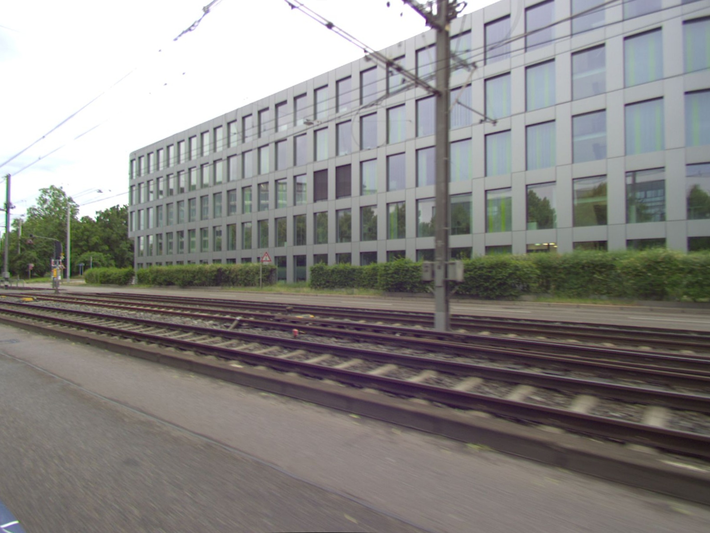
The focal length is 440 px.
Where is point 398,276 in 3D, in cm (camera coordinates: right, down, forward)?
(227, 51, 2389)

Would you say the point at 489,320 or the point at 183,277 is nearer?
the point at 489,320

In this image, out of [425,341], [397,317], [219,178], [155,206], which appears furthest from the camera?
[155,206]

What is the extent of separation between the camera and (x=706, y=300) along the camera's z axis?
17661 millimetres

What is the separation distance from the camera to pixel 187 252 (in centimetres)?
5010

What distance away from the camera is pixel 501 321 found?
1342 centimetres

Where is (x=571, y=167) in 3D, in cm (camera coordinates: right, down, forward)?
(1216, -542, 2589)

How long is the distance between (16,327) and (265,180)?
31552mm

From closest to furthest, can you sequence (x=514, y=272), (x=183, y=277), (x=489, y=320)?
(x=489, y=320)
(x=514, y=272)
(x=183, y=277)

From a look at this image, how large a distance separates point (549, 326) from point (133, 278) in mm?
45024

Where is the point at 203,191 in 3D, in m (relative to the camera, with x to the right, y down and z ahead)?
(-16.84, -8.09, 48.15)

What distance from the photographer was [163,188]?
5370 cm

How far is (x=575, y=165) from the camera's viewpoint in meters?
25.7

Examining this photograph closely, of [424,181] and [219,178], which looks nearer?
[424,181]

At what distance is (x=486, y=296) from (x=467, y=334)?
37.5 feet

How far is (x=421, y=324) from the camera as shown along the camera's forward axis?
12619 mm

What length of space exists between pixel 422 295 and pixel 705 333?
13476mm

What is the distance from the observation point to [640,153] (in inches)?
950

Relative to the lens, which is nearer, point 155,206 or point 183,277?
point 183,277

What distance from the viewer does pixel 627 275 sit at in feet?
57.9

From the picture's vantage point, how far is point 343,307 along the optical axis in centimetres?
1964

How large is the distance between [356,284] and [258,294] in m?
7.89

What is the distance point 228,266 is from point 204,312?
21.8 meters
